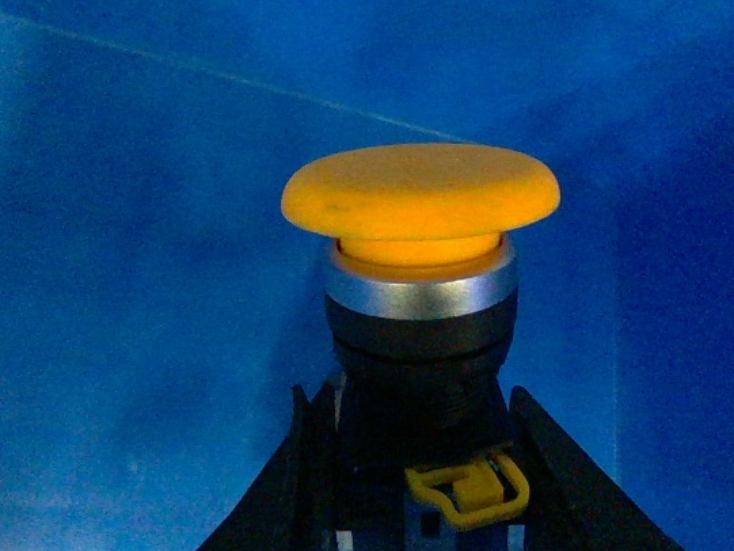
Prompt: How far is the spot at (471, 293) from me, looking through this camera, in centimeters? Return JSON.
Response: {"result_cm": 7}

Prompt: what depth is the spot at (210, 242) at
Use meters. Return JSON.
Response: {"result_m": 0.19}

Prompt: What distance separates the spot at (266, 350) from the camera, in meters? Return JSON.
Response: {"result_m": 0.19}

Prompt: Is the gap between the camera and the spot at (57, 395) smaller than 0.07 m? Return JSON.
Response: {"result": false}

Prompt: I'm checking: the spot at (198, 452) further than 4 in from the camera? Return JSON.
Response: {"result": true}

